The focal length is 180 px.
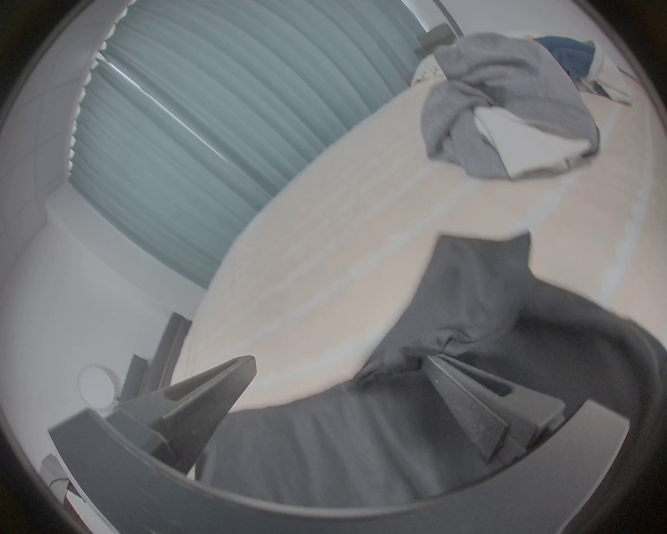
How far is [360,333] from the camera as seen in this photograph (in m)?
0.155

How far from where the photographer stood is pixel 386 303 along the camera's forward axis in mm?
155

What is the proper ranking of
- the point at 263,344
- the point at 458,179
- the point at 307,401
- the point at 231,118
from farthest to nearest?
the point at 231,118 > the point at 263,344 > the point at 458,179 > the point at 307,401

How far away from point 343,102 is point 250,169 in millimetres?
809

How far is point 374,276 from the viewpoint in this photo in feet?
0.597

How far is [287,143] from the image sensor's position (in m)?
1.087

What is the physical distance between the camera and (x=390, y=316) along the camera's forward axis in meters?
0.145

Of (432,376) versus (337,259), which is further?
(337,259)

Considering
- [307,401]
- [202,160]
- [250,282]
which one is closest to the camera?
[307,401]

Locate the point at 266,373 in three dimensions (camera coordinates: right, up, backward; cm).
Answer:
(-8.8, -13.9, -20.8)

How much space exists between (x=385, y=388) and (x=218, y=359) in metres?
0.384

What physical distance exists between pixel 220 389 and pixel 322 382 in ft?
0.380

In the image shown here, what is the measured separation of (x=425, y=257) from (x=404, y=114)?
53.7 centimetres

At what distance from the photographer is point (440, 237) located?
0.150 m

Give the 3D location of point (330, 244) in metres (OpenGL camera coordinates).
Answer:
(-0.005, 0.036, -0.276)

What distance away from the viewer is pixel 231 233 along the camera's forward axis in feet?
5.022

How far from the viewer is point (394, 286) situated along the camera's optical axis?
0.160 meters

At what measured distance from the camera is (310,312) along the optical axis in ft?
0.713

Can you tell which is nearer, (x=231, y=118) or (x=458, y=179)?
(x=458, y=179)

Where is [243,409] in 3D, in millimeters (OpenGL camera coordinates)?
(-125, -197, -193)

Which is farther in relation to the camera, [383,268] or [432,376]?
[383,268]

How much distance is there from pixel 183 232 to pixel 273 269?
1.769 metres

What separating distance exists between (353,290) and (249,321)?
238 mm
